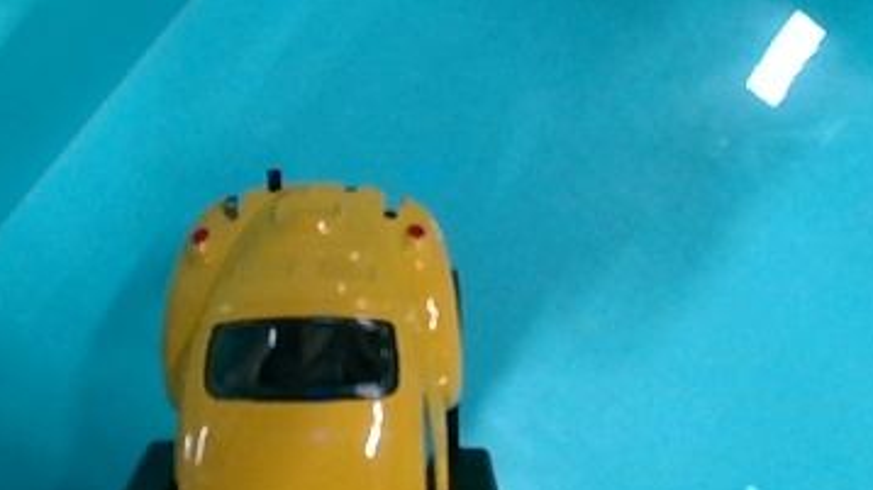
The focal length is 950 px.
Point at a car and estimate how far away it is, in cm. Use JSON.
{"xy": [313, 318], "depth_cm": 12.8}
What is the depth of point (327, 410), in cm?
12.5
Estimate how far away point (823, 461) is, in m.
0.183
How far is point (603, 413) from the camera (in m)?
0.185
